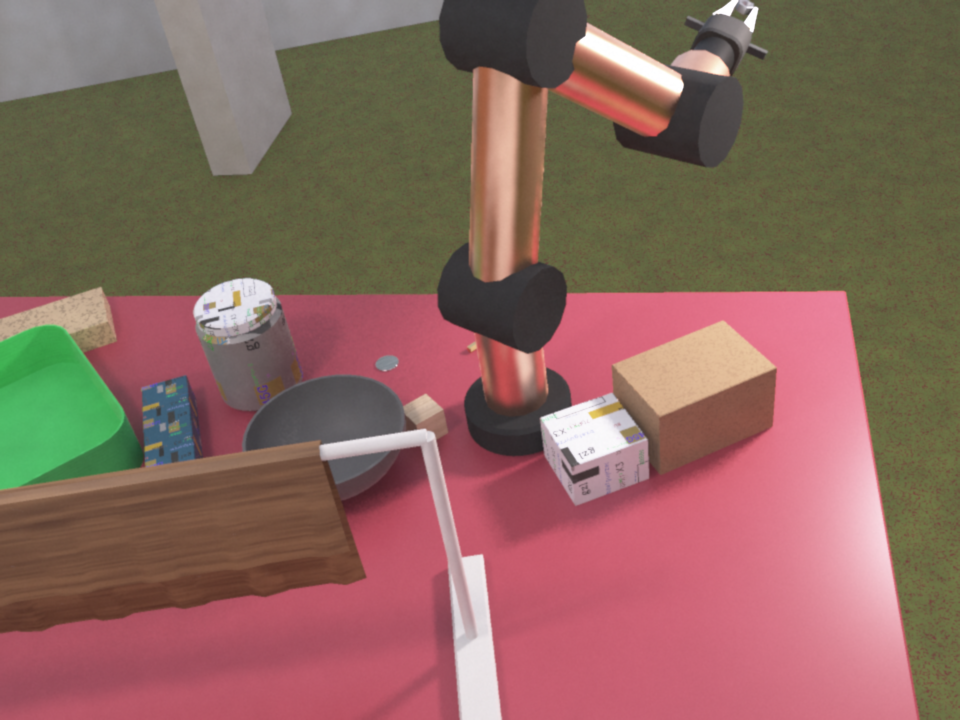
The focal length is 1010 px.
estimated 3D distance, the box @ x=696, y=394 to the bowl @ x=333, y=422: 0.360 m
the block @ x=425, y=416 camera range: 0.971 m
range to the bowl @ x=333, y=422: 1.009 m
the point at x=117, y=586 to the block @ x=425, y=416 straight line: 0.333 m
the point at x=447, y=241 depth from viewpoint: 2.687 m
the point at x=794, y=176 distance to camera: 2.709 m
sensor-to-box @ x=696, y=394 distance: 0.884 m
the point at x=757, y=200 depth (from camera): 2.642 m
